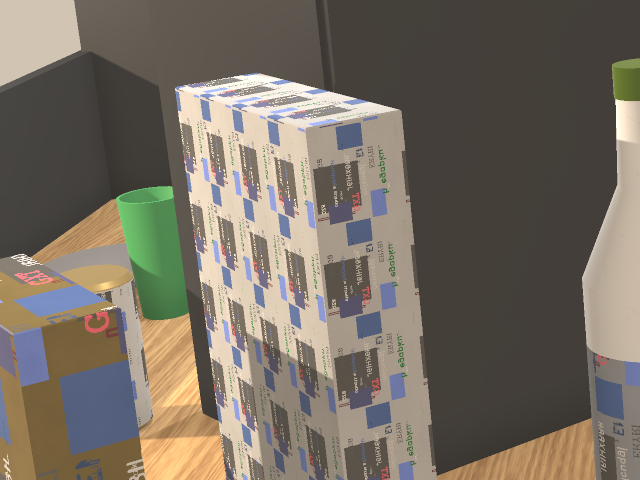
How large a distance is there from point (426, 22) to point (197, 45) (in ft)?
0.61

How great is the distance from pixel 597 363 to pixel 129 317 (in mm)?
467

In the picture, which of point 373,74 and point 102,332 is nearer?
point 102,332

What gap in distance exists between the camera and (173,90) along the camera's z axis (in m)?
1.22

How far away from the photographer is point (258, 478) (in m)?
1.03

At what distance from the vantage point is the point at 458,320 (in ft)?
3.67

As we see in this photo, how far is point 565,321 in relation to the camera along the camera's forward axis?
1174mm

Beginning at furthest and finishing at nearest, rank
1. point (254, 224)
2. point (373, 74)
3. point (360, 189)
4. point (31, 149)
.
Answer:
point (31, 149)
point (373, 74)
point (254, 224)
point (360, 189)

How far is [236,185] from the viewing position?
962mm

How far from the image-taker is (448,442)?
1.13 metres

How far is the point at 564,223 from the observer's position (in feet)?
3.80

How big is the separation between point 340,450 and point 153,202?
65.5 centimetres

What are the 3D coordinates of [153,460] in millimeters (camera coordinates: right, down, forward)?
(-121, 161, 1214)

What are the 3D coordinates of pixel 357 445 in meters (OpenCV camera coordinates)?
(0.020, 0.111, 0.900)

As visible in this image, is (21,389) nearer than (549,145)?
Yes

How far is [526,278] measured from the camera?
3.764ft

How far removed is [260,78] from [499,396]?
0.958ft
